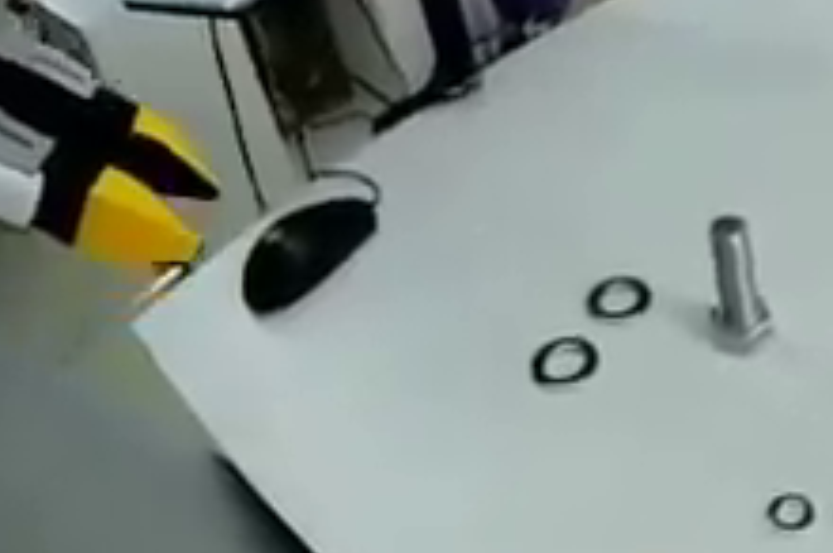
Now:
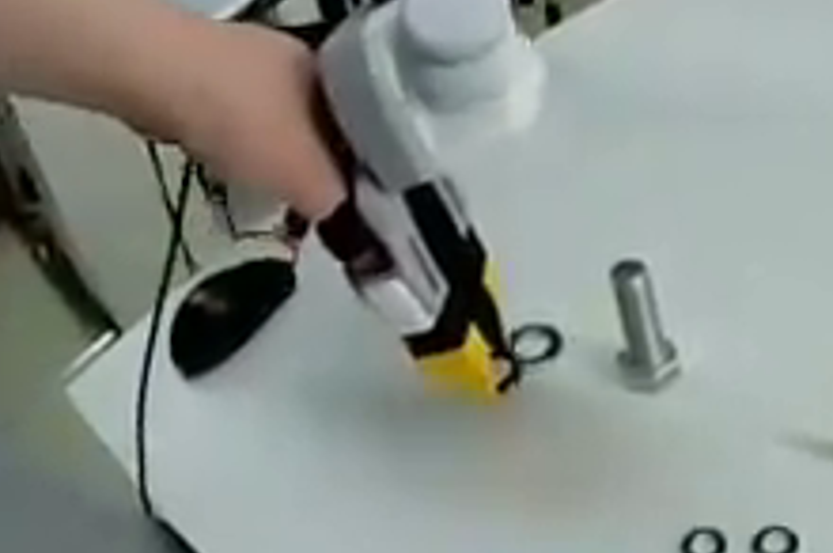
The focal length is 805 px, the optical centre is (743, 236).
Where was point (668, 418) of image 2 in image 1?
[759, 380]
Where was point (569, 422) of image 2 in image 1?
[656, 379]
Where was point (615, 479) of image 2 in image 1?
[701, 439]
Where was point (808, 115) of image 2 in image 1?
out of view
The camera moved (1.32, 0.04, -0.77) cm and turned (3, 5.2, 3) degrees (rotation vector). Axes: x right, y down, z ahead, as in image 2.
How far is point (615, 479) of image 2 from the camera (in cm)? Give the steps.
Match in image 1: (701, 439)
Lens distortion: too large to triangulate
Depth by eye ≈ 35.2 cm
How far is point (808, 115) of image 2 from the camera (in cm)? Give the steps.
Match in image 1: out of view, so can't triangulate
Depth by eye ≈ 62.9 cm
